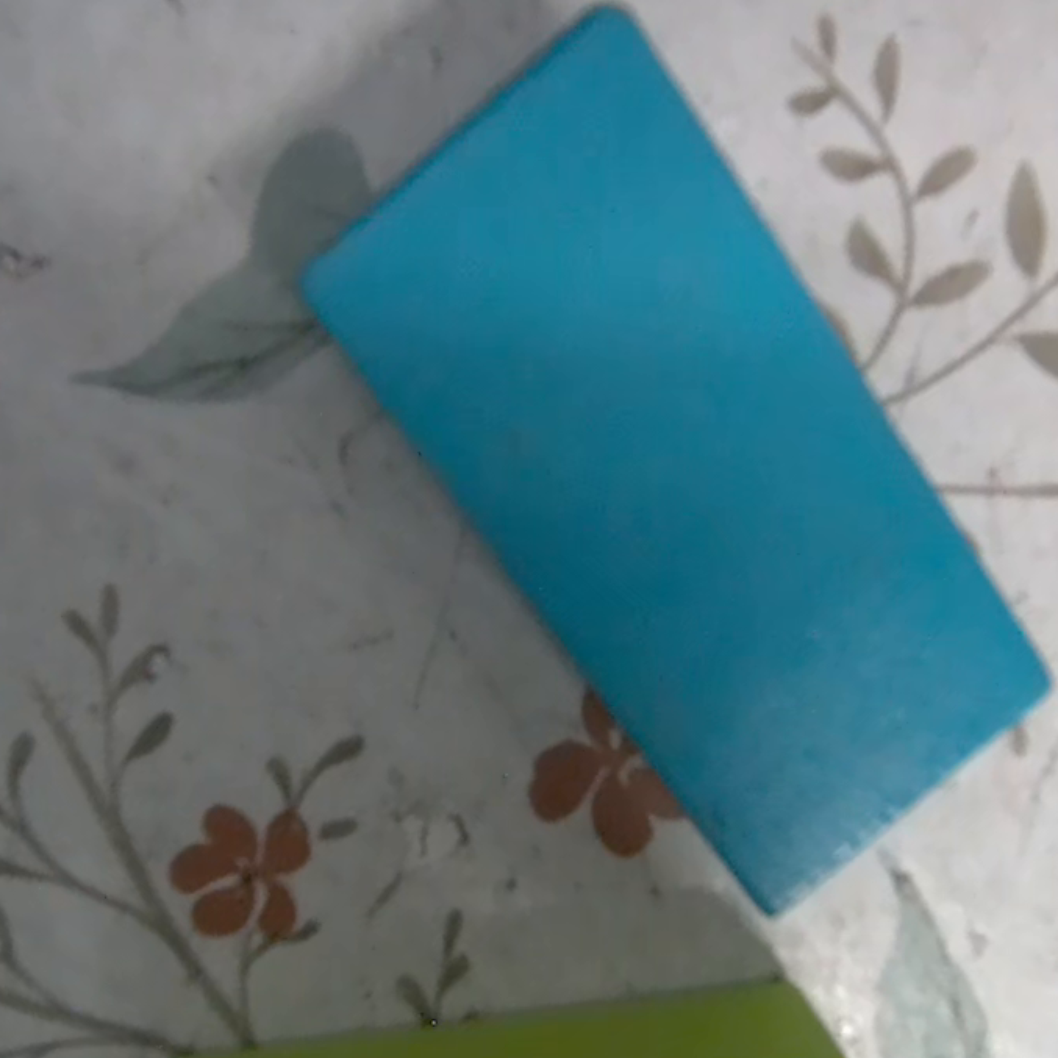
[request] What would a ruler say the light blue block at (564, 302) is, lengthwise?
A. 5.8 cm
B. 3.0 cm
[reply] A.
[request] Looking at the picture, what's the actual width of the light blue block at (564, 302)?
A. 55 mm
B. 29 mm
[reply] B.
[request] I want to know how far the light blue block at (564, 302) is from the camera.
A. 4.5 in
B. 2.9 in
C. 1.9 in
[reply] B.
